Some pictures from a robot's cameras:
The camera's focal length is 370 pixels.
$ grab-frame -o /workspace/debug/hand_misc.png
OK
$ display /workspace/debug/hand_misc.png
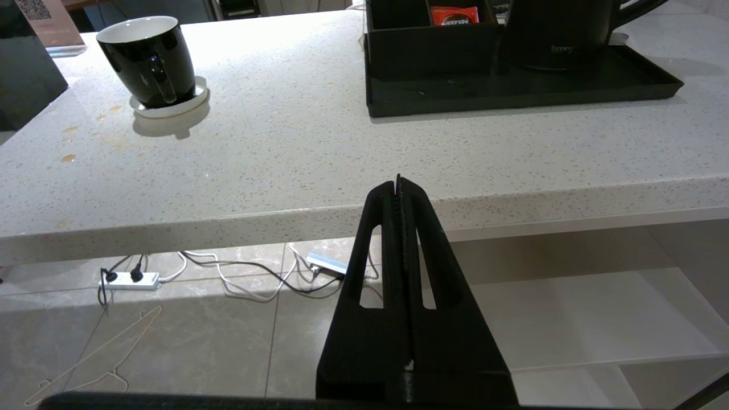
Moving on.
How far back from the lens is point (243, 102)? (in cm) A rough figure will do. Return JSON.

{"value_cm": 48}

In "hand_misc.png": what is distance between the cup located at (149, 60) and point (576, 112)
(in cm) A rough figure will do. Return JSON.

{"value_cm": 49}

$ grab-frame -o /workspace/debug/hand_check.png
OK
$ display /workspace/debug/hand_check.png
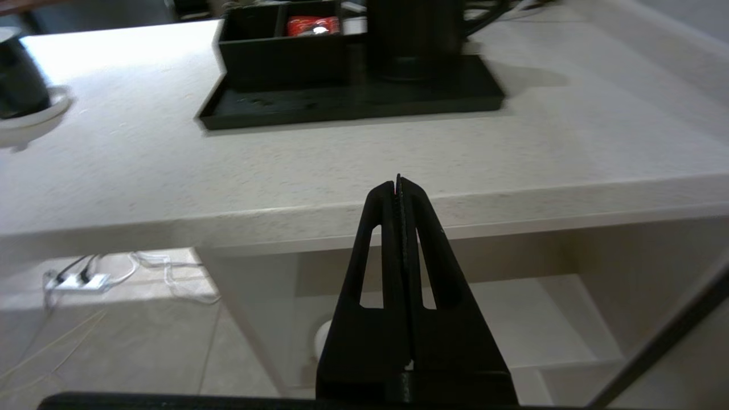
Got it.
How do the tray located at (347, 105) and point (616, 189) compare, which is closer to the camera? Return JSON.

{"value": "point (616, 189)"}

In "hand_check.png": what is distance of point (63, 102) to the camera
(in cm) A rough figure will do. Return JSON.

{"value_cm": 49}

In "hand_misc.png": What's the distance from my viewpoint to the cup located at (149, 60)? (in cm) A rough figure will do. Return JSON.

{"value_cm": 41}

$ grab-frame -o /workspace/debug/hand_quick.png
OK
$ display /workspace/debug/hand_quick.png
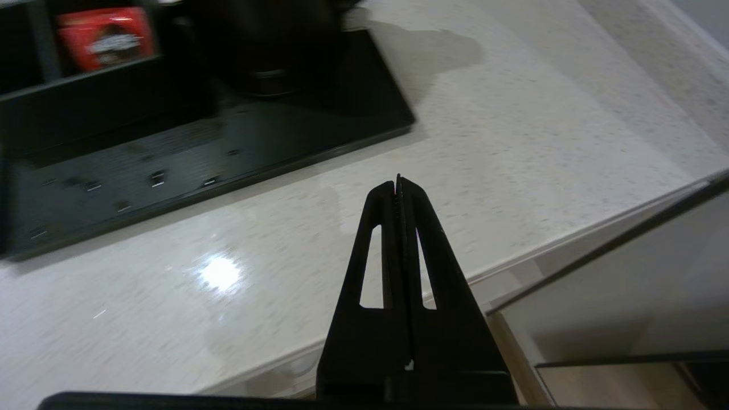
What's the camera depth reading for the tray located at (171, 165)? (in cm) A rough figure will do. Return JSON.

{"value_cm": 33}

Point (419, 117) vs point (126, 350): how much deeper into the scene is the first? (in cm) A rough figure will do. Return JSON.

{"value_cm": 8}

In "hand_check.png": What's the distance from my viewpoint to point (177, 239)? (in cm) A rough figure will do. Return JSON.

{"value_cm": 34}

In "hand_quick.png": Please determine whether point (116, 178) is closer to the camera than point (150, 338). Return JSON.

{"value": false}

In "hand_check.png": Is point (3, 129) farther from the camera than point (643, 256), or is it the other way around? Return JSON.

{"value": "point (643, 256)"}

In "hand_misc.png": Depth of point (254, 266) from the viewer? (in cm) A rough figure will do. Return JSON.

{"value_cm": 134}

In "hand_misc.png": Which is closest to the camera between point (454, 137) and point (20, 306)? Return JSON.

{"value": "point (454, 137)"}

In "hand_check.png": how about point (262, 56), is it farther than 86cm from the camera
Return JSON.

{"value": false}

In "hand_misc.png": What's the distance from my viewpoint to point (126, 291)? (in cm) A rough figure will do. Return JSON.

{"value_cm": 130}

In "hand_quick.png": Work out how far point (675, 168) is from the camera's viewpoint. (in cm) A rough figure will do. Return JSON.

{"value_cm": 31}

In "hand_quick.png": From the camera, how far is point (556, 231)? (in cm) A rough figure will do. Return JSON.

{"value_cm": 29}

